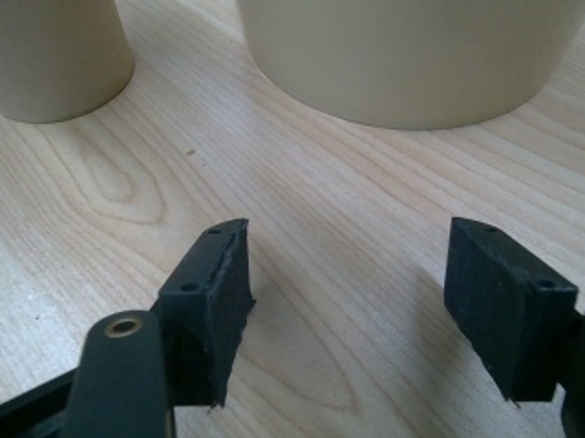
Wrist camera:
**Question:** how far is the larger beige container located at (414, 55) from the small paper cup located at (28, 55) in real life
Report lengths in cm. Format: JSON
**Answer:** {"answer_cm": 11.5}

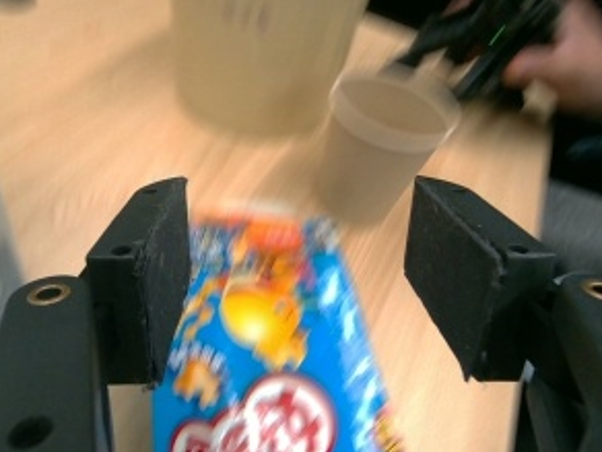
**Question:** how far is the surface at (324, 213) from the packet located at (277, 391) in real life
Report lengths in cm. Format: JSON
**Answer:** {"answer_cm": 14.0}

